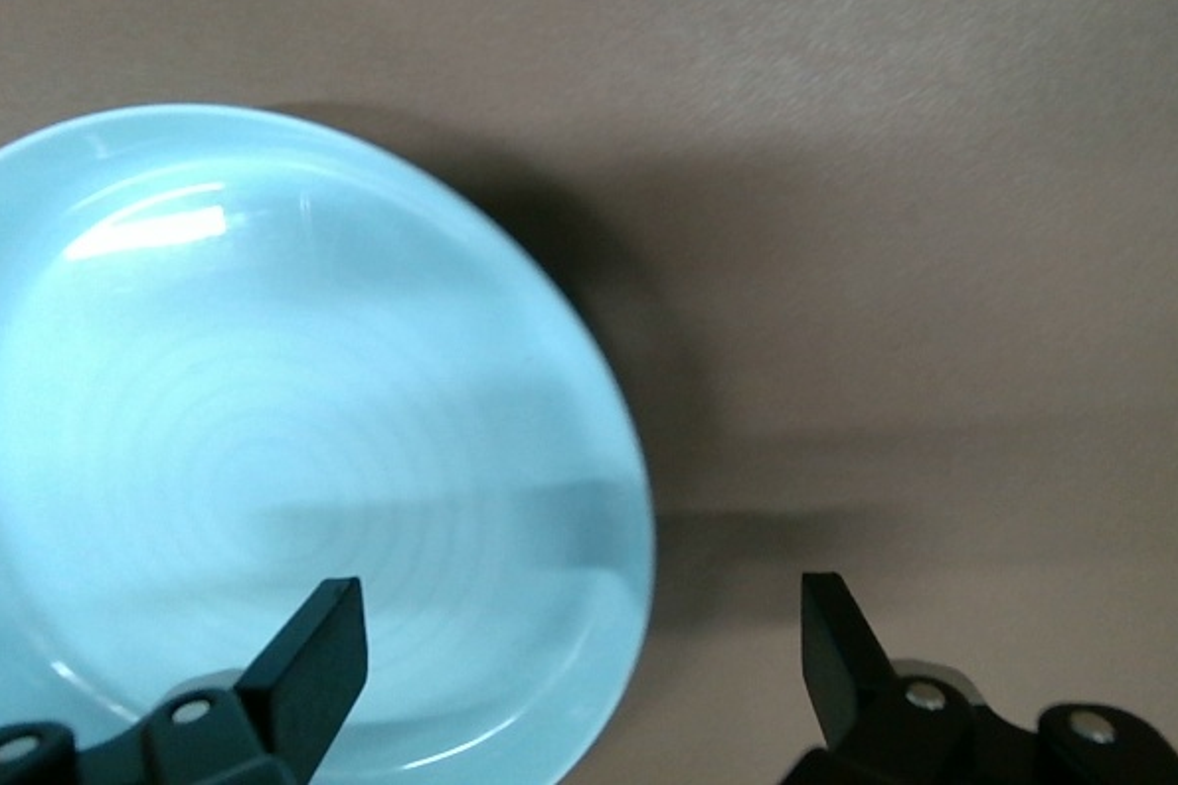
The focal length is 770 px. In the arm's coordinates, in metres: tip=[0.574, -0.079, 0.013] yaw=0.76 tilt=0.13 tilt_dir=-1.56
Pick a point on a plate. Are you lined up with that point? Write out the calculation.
Plate: at (295, 449)
Spot straight below the gripper: (591, 558)
Offset right in the image: about -0.071 m
Offset up in the image: about 0.024 m
Image right, in the arm's axes = (cos(yaw), sin(yaw)) = (cos(0.76), sin(0.76)) = (0.725, 0.689)
Image up, in the arm's axes = (-sin(yaw), cos(yaw)) = (-0.689, 0.725)
Move = offset right * image right + offset up * image up = -0.071 * (0.725, 0.689) + 0.024 * (-0.689, 0.725) = (-0.068, -0.032) m
Target = tip + move = (0.574, -0.079) + (-0.068, -0.032) = (0.506, -0.111) m
Length of the move = sqrt((-0.068)^2 + (-0.032)^2) = 0.075 m
Lined up (within 0.02 m)? 0.075 >= 0.02, so no
